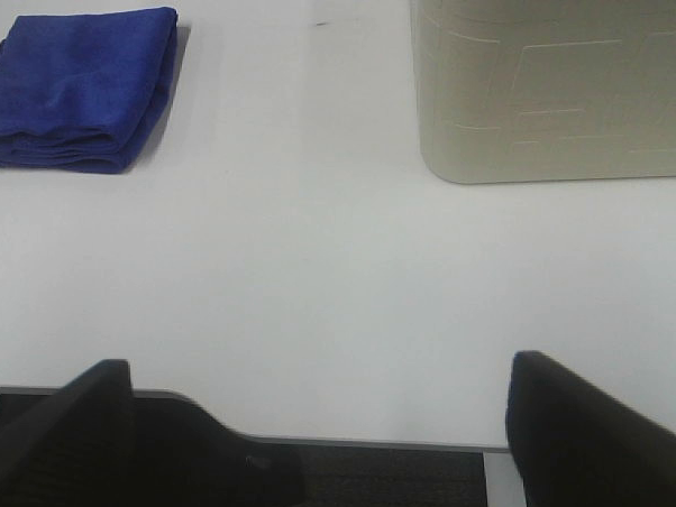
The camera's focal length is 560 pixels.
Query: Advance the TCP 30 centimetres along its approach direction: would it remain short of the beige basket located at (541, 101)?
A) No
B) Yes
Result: A
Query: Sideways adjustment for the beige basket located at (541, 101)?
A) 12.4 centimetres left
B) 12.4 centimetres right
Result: B
